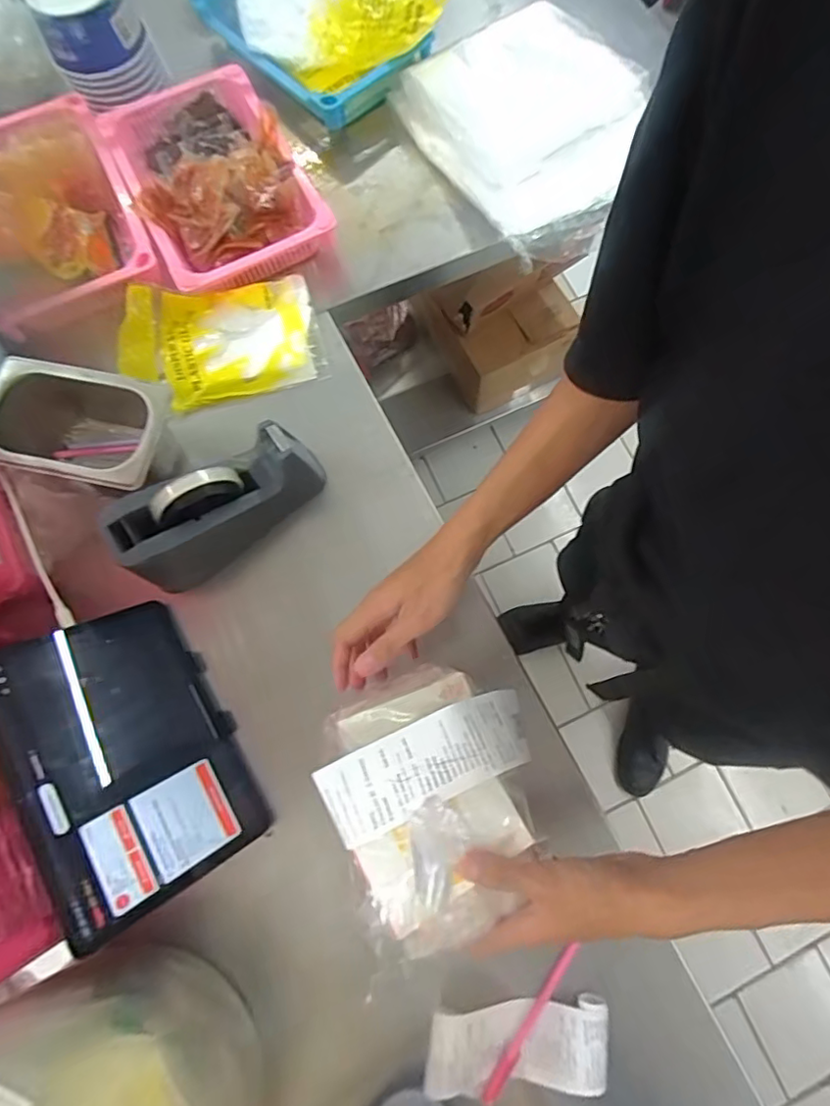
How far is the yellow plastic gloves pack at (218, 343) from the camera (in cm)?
65.9
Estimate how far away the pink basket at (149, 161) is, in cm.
70.7
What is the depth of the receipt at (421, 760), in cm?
43.1
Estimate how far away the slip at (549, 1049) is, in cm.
48.7
